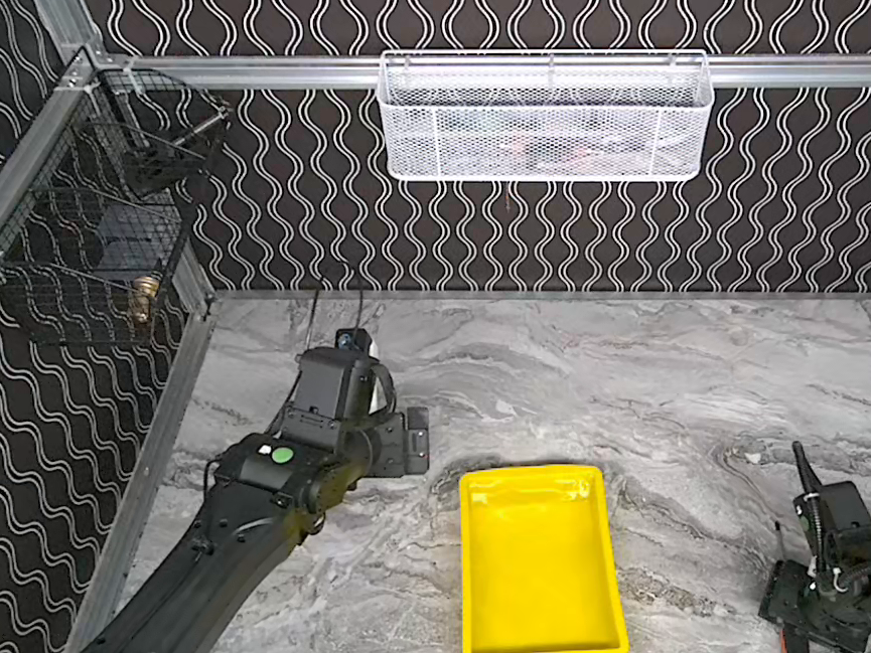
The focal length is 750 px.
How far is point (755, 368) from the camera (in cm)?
114.3
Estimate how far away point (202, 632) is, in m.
0.546
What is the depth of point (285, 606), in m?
0.906
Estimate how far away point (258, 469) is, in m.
0.561
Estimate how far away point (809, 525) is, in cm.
74.9
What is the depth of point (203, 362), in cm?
115.2
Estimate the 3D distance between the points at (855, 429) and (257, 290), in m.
0.967
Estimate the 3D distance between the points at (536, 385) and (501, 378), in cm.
5.4
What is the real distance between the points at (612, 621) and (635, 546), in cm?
14.7
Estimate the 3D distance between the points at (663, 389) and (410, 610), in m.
0.482
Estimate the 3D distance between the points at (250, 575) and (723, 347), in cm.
85.1
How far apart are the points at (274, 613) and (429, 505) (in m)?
0.227
